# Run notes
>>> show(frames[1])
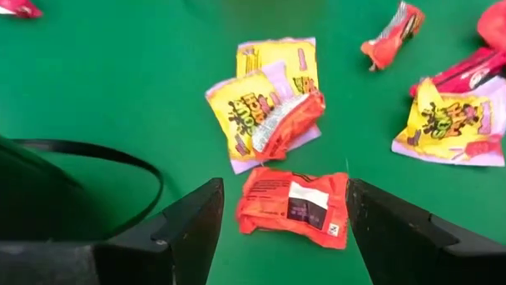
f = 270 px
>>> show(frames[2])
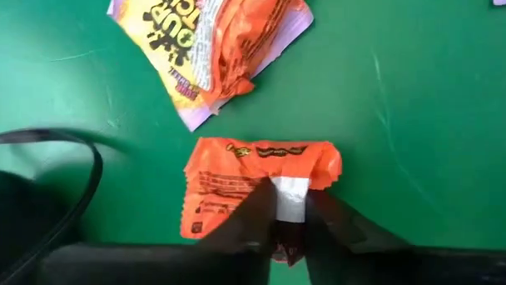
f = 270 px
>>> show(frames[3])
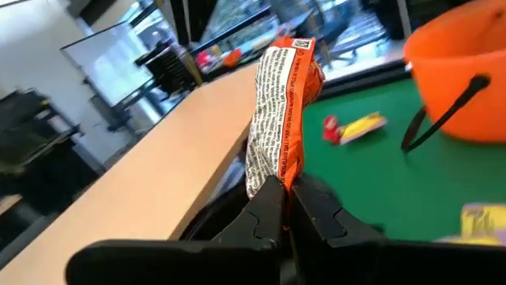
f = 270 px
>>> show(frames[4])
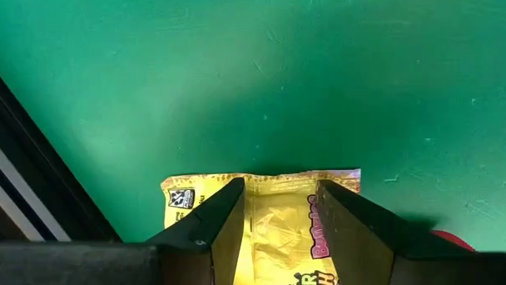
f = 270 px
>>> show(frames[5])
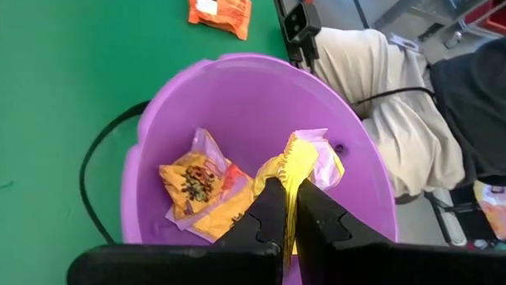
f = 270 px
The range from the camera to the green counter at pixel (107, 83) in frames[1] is 27.1 centimetres.
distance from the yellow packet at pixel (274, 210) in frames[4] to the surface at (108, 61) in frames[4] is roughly 8.5 centimetres
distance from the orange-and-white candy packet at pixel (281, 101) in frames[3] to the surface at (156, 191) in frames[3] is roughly 66.2 centimetres
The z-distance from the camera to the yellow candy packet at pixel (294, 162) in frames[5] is 10.5 centimetres.
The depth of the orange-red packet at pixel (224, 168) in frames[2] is 10.8 centimetres.
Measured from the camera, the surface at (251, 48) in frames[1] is 26.6 centimetres away.
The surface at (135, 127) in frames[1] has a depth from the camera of 24.9 centimetres.
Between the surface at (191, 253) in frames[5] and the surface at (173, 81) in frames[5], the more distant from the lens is the surface at (173, 81) in frames[5].
